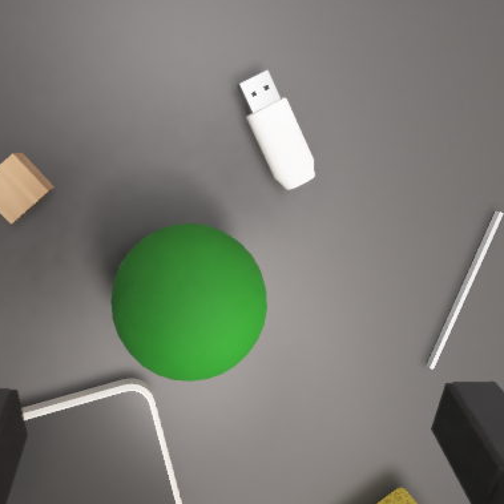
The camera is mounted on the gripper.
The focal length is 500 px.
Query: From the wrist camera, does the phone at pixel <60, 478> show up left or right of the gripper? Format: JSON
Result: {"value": "left"}
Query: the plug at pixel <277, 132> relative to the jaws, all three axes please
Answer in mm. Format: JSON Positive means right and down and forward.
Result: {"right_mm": 25, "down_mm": -28, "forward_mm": 102}
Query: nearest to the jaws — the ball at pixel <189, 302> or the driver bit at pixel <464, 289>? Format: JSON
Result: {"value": "ball"}
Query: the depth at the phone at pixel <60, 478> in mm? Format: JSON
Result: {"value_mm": 195}
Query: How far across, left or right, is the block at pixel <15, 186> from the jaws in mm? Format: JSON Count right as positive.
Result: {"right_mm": -66}
